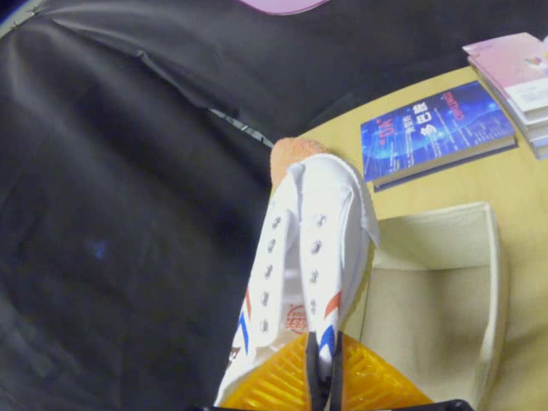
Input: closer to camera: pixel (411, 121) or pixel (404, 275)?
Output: pixel (404, 275)
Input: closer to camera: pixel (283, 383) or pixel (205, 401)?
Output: pixel (283, 383)
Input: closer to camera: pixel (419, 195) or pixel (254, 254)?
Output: pixel (419, 195)
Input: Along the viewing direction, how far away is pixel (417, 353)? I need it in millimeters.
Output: 267 millimetres
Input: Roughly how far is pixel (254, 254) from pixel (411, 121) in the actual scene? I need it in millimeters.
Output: 599 millimetres
